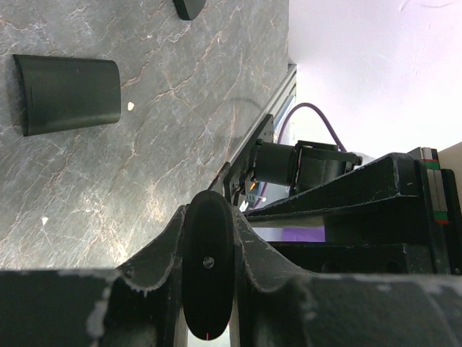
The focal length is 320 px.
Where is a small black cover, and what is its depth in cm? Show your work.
Position in the image: (70, 86)
Edges: (65, 58), (74, 129)
Apparent size = √((74 - 65)² + (129 - 58)²) = 72 px
Actual size ≈ 3.8 cm
Distance = focal length · actual size / apparent size = 320 · 3.8 / 72 = 16.9 cm
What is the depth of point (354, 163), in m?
0.423
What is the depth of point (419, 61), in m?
0.592
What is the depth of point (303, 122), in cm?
77.1
